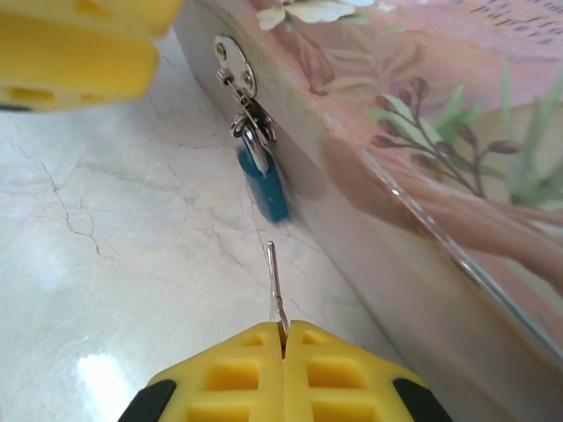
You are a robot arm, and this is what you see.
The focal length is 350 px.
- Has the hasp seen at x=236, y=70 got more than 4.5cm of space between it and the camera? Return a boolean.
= True
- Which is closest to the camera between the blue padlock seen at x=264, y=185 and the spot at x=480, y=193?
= spot at x=480, y=193
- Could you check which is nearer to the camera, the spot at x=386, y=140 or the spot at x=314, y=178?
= spot at x=386, y=140
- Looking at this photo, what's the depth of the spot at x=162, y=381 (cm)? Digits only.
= 6.4
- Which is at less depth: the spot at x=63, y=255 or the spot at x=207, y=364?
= spot at x=207, y=364
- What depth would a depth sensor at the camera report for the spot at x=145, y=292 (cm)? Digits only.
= 14.8
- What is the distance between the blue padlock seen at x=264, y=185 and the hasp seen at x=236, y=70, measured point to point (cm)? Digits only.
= 4.3
